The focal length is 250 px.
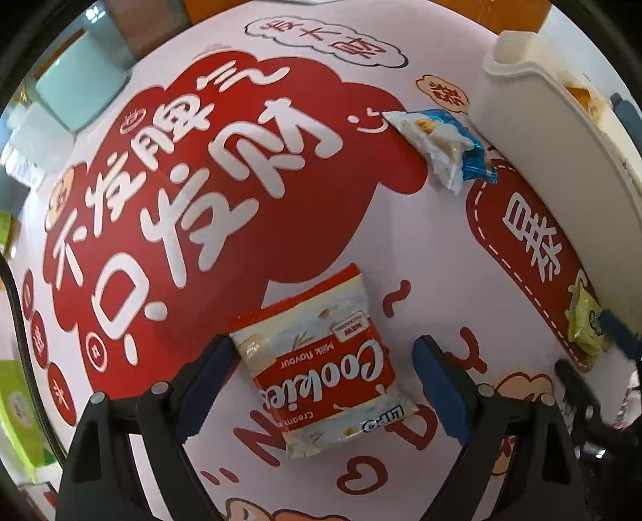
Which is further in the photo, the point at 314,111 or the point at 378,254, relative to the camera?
the point at 314,111

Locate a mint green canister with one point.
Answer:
(76, 88)

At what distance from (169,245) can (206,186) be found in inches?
1.69

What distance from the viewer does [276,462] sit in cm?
10.4

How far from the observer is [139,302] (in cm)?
12.2

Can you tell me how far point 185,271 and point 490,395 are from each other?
15.5 centimetres

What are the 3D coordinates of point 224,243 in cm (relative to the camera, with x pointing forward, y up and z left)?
(12.8, 1.5, 5.2)

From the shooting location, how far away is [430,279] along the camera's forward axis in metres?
0.122

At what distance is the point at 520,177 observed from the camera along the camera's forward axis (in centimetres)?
13.5

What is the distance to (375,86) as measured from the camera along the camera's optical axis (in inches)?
5.97

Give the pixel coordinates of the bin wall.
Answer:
[553,160]

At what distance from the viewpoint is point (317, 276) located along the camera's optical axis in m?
0.123

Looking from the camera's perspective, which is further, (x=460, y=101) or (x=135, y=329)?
(x=460, y=101)

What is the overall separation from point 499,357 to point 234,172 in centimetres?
19.6

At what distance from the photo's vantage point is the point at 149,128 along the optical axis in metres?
0.151

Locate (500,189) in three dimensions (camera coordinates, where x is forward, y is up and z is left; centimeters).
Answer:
(13.3, 5.8, -12.8)

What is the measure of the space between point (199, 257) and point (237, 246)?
0.024 m

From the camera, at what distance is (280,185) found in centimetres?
13.4
